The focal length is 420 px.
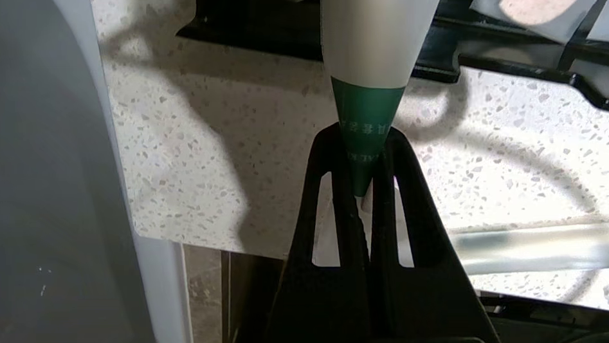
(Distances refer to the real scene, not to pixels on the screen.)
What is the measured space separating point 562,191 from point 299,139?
13.7 cm

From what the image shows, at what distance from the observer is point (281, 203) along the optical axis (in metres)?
0.239

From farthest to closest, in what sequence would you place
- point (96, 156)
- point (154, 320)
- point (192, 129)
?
1. point (96, 156)
2. point (154, 320)
3. point (192, 129)

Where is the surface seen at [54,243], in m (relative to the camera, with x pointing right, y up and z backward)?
(-0.650, -0.188, -1.144)

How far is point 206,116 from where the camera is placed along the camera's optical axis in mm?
208

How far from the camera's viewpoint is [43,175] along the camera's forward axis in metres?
0.974

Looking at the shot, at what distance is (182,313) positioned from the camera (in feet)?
2.452

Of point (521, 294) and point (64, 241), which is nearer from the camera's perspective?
point (521, 294)

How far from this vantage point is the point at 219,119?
0.208 meters

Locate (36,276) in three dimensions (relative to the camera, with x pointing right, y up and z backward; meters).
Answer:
(-0.733, -0.288, -1.206)

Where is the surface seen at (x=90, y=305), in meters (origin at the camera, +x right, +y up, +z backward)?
(-0.600, -0.380, -1.236)

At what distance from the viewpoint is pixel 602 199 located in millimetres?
211

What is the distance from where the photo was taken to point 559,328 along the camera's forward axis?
39.6cm

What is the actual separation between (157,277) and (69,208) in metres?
0.537

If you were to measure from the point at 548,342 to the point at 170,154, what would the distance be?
403 millimetres

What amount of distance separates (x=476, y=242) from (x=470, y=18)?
0.135 m

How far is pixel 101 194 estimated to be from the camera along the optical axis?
3.422ft

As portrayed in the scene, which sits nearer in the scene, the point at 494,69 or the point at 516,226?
the point at 494,69

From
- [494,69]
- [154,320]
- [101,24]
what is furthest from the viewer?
[154,320]

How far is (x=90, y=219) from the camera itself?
109.9 cm

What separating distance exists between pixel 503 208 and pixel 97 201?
1.027 meters

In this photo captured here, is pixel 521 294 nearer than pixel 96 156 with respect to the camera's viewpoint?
Yes

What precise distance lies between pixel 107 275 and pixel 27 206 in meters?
0.277
